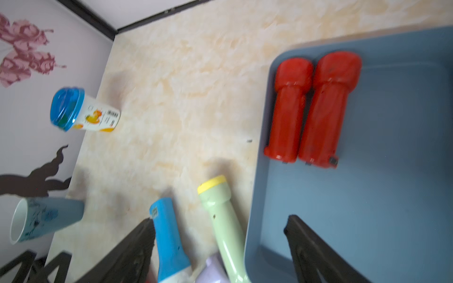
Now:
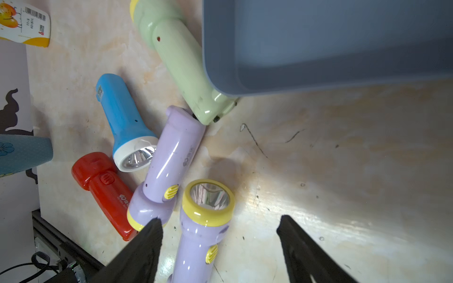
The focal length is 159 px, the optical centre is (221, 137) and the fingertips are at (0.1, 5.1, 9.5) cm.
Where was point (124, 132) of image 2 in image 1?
[171, 262]
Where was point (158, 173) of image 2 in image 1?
out of view
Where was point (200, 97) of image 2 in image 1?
[237, 273]
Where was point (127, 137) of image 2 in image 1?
[172, 268]
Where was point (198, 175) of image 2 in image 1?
out of view
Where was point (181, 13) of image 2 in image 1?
[230, 193]
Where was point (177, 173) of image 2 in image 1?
out of view
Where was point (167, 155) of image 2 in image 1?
out of view
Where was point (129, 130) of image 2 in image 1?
[174, 261]
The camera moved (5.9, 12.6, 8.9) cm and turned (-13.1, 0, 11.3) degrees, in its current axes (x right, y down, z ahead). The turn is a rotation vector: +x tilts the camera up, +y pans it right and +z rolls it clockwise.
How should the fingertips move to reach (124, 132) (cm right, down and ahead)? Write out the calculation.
In image 1: (171, 262)
Lens distortion: small, but non-square pixels can throw off triangulation
Depth by eye ~ 17.0 cm
Right of the camera = (x - centre x) * depth / focal length = (124 - 221) * 17.0 / 159 = -10.4 cm
Down from the camera = (y - centre y) * depth / focal length = (132 - 137) * 17.0 / 159 = -0.5 cm
From the fingertips = (right, down, depth) - fingertips = (-10.4, -0.5, 17.0) - (0.1, 5.1, 9.5) = (-10.5, -5.6, 7.5) cm
Would the fingertips close on that exact spot? no
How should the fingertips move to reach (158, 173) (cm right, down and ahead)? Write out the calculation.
In image 1: out of view, so can't triangulate
Depth by eye ~ 15.2 cm
Right of the camera = (x - centre x) * depth / focal length = (158 - 221) * 15.2 / 159 = -6.0 cm
Down from the camera = (y - centre y) * depth / focal length = (173 - 137) * 15.2 / 159 = 3.4 cm
From the fingertips = (right, down, depth) - fingertips = (-6.0, 3.4, 15.2) - (0.1, 5.1, 9.5) = (-6.1, -1.7, 5.7) cm
Would the fingertips close on that exact spot? no
